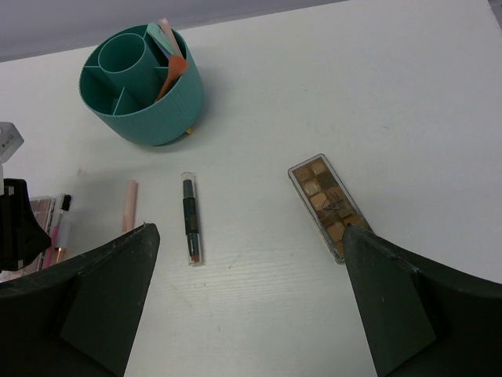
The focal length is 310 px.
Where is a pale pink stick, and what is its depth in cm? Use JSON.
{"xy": [129, 204], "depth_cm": 42.0}
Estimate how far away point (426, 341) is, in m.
0.077
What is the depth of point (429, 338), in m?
0.075
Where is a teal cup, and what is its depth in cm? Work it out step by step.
Pixel: (149, 118)
Edge pixels: (92, 111), (195, 63)
Apparent size = √((195 - 92)² + (111 - 63)²) = 114 px
Physical size ≈ 14.9 cm
Depth = focal length × physical size / apparent size = 310 × 14.9 / 114 = 40.5 cm
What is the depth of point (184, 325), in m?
0.353
